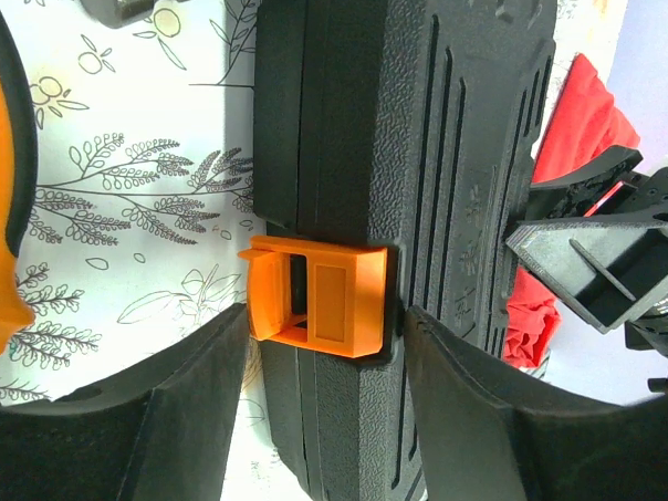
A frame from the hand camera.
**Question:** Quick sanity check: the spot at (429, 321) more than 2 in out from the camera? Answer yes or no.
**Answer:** Yes.

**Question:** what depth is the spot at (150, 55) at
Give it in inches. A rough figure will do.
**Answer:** 5 in.

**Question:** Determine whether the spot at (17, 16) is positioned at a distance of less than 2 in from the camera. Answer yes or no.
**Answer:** No.

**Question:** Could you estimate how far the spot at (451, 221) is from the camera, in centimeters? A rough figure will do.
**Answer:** 16 cm.

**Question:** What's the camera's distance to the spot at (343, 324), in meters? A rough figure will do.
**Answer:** 0.14 m.

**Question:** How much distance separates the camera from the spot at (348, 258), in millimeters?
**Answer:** 131 mm.

